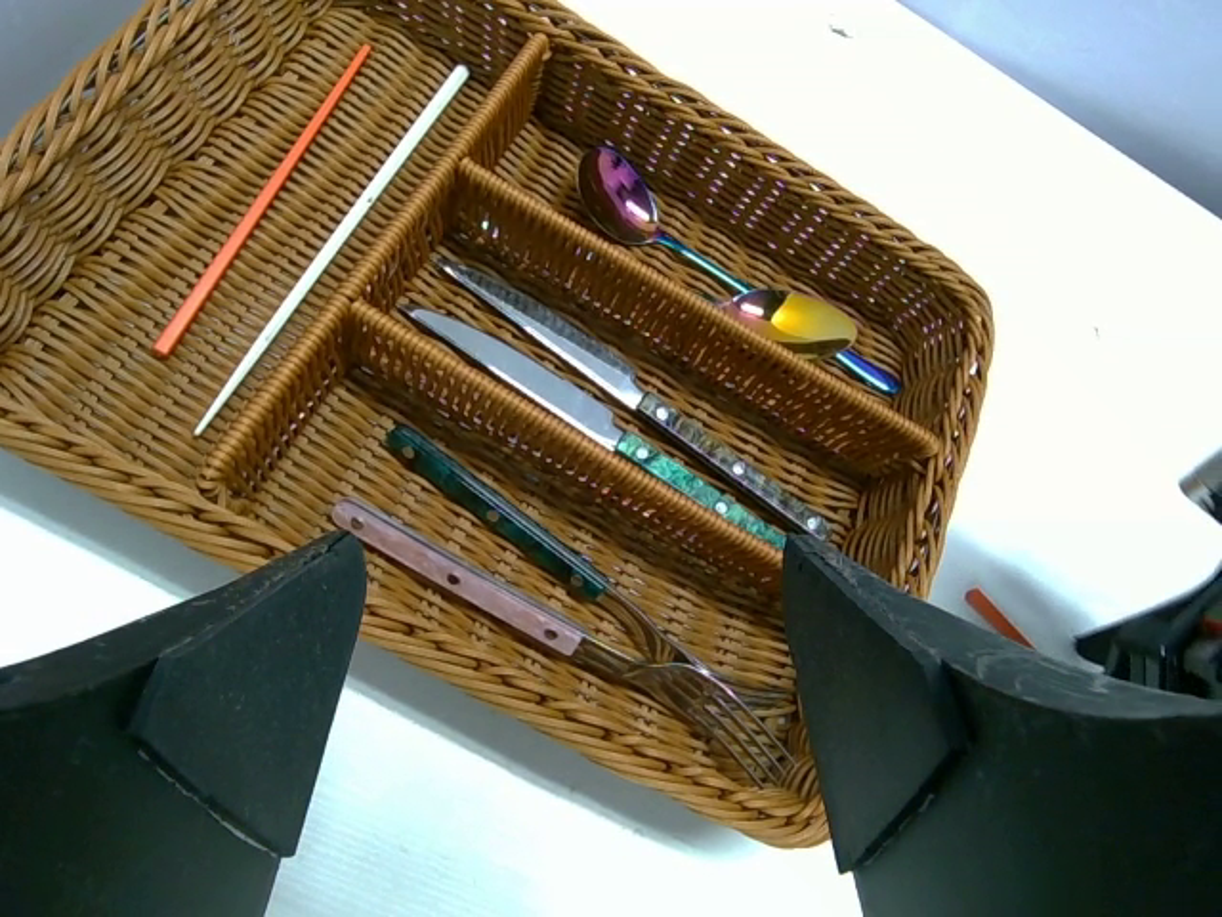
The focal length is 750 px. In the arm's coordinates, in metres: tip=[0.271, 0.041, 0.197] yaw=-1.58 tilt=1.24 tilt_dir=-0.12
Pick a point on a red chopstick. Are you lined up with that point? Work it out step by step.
Red chopstick: pixel (193, 304)
Where the gripper would land if lowered vertically: (450, 640)
Error right in the picture ≈ -0.119 m
Error up in the picture ≈ 0.135 m
Picture right, in the arm's axes = (cos(yaw), sin(yaw)) = (cos(-1.58), sin(-1.58)) = (-0.009, -1.000)
Picture up, in the arm's axes = (-sin(yaw), cos(yaw)) = (1.000, -0.009)
Move = error right * picture right + error up * picture up = -0.119 * (-0.009, -1.000) + 0.135 * (1.000, -0.009) = (0.136, 0.118) m
Target = tip + move = (0.271, 0.041) + (0.136, 0.118) = (0.407, 0.159) m
Length of the move = sqrt(0.136^2 + 0.118^2) = 0.180 m
Lined up (within 0.02 m)? 0.180 >= 0.02, so no
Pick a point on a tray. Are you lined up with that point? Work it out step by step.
Tray: pixel (134, 170)
Where the gripper would land if lowered vertically: (450, 640)
Error right in the picture ≈ -0.148 m
Error up in the picture ≈ 0.185 m
Picture right, in the arm's axes = (cos(yaw), sin(yaw)) = (cos(-1.58), sin(-1.58)) = (-0.009, -1.000)
Picture up, in the arm's axes = (-sin(yaw), cos(yaw)) = (1.000, -0.009)
Move = error right * picture right + error up * picture up = -0.148 * (-0.009, -1.000) + 0.185 * (1.000, -0.009) = (0.186, 0.146) m
Target = tip + move = (0.271, 0.041) + (0.186, 0.146) = (0.457, 0.187) m
Length of the move = sqrt(0.186^2 + 0.146^2) = 0.236 m
Lined up (within 0.02 m)? 0.236 >= 0.02, so no
